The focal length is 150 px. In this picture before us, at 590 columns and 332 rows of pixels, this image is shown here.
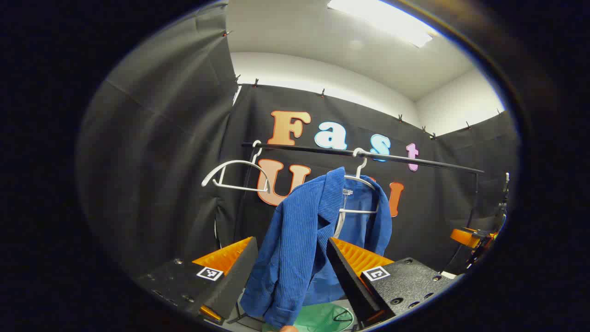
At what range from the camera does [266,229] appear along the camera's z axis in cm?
89.2

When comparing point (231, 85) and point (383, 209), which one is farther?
point (231, 85)

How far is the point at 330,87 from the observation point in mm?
1601

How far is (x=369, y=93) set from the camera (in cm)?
162.5

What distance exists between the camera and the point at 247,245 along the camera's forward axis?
0.396 ft

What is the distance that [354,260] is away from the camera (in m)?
0.089

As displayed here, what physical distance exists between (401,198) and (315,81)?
1.786 m

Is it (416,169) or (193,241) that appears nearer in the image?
(193,241)

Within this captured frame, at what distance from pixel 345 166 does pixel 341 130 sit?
11.19 inches

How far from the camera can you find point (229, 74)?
740 mm

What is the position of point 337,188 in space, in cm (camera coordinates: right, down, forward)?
(8.8, 4.6, 29.0)

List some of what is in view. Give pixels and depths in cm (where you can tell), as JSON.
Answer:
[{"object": "black metal rail", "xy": [369, 154], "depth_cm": 36.4}, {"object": "white plastic hanger", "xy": [362, 184]}, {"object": "blue ribbed corduroy jacket", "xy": [304, 239], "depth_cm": 23.4}]

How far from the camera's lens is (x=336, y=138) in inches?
37.43

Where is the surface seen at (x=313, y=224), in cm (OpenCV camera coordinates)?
(3.4, 11.6, 24.7)

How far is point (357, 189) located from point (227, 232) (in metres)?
0.924

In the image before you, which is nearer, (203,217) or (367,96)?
(203,217)

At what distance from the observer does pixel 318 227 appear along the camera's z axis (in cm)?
27.1

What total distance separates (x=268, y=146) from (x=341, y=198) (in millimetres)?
306
